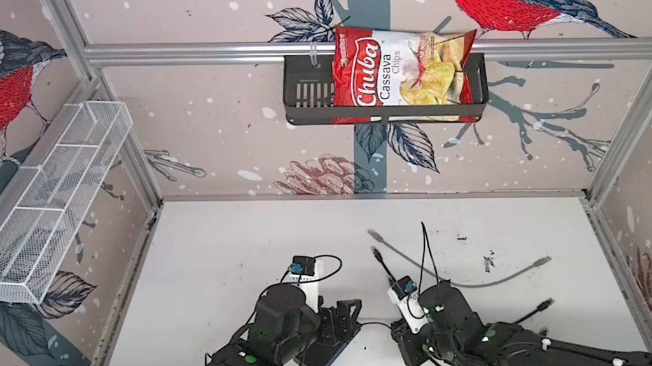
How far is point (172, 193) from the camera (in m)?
1.28
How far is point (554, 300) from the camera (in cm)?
102.7
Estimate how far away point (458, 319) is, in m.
0.69
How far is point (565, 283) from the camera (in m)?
1.07
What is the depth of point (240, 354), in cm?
63.5
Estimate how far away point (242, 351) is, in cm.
64.0
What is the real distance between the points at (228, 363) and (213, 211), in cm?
69.8
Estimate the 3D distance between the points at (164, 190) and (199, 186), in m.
0.10
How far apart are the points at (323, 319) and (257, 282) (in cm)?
36.8
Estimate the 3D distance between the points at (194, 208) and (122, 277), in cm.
25.4
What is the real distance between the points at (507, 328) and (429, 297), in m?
0.12
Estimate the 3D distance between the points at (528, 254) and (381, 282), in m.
0.37
